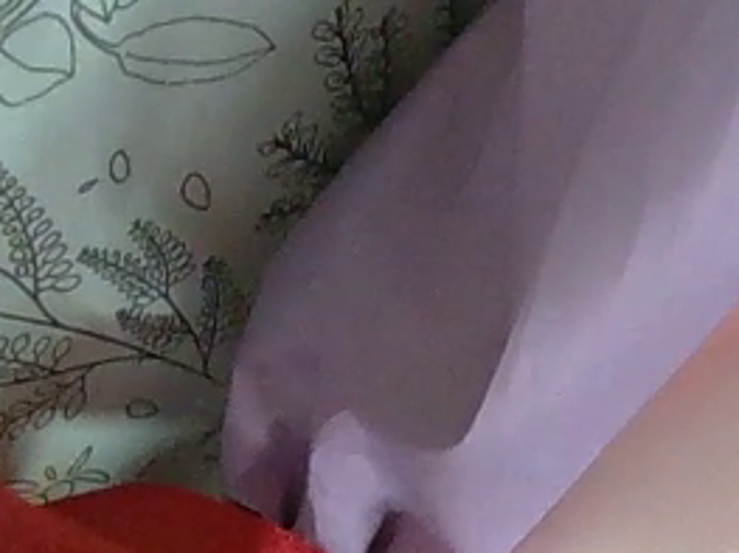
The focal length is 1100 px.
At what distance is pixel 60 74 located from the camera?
11.3 centimetres

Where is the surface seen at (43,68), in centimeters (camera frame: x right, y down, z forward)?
(-3.1, -2.0, 11.1)

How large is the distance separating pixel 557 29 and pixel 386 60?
0.049m

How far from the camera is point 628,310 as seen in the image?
0.099m

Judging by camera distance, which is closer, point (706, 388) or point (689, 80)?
point (689, 80)

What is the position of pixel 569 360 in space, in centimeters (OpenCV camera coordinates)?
(1.9, 0.8, 10.2)

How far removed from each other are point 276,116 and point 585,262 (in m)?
0.054

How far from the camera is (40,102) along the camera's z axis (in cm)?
11.3

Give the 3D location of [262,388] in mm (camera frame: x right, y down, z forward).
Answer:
(-12, 13, 131)

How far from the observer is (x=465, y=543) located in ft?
0.400

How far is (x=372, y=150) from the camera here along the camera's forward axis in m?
0.132

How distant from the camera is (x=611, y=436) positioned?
0.114 m

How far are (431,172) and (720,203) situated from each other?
0.036 metres

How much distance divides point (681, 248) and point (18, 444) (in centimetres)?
9.0

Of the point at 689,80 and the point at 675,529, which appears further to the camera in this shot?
the point at 675,529

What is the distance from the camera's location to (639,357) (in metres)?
0.105

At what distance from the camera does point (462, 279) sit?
0.110 m

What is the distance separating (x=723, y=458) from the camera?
0.121 meters

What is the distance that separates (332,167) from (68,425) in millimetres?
48
